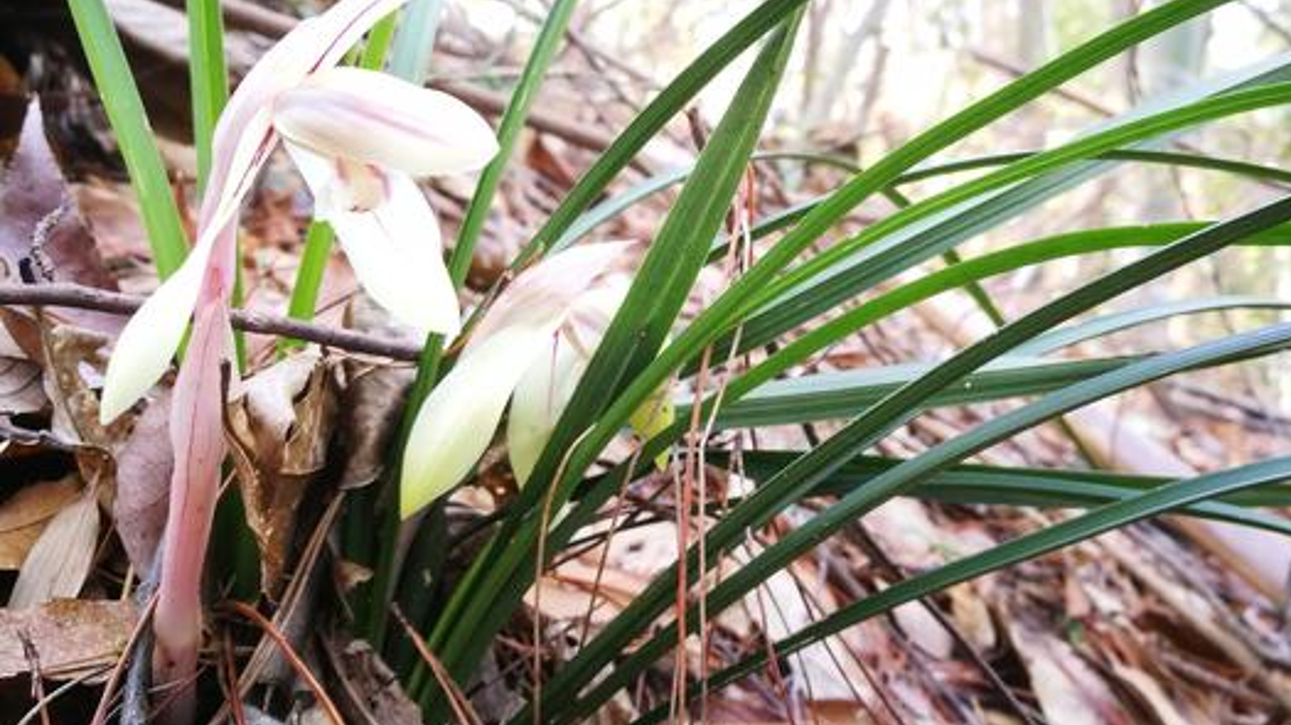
What's the additional depth of the long green leaf near [667, 261] compared with the white flower petal near [311, 57]? Measure in centimeters. Leave out the unit.

3.0

distance camera the spot at pixel [488, 608]
Measure in centimeters. Leave out the unit.

22.1

Quick one: the spot at pixel [411, 244] or the spot at pixel [264, 473], which is farther out from the camera?

spot at pixel [264, 473]

distance the long green leaf near [667, 261] and the white flower petal near [311, 57]
Measure in centimeters. Leave out the unit.

5.8

How distant is the spot at pixel [411, 244] from the spot at pixel [30, 524]? Measure in centimeters. Leave out the unit.

10.2

